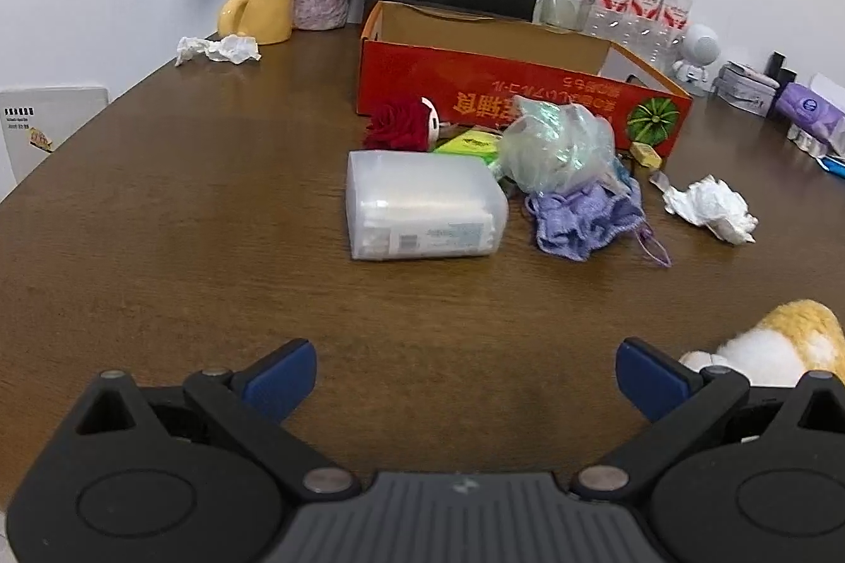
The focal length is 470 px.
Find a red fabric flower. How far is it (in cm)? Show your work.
Position in the image: (397, 127)
Edge pixels: (369, 122), (428, 125)
Apparent size = sqrt((428 - 369)^2 + (125 - 122)^2) = 59 px
Actual size ≈ 4.6 cm
Depth = focal length * actual size / apparent size = 470 * 4.6 / 59 = 36.6 cm
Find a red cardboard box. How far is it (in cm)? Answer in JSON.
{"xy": [467, 64], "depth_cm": 39.5}
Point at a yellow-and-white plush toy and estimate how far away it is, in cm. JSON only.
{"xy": [801, 337], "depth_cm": 18.7}
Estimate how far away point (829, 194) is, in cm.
53.5
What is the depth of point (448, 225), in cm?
25.5
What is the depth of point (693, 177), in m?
0.451
